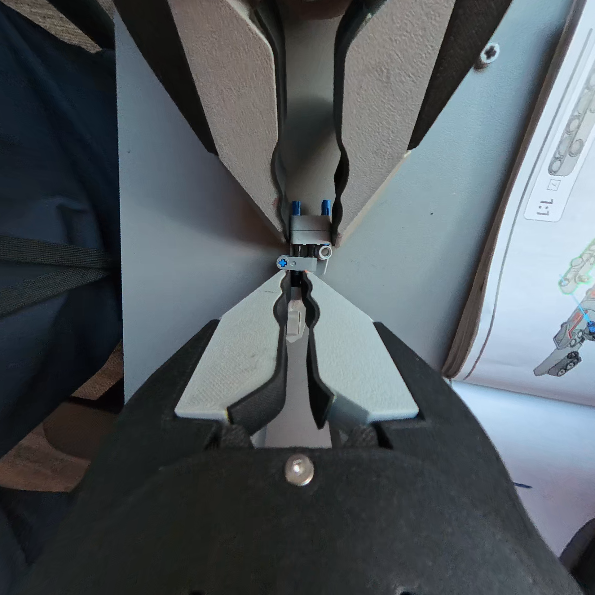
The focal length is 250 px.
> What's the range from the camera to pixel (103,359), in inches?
11.0
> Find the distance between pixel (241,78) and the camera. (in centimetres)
7.3
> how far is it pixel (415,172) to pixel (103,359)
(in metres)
0.343
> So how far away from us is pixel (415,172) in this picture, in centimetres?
13.3
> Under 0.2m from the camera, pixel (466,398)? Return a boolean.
true
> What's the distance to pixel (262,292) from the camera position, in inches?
4.4
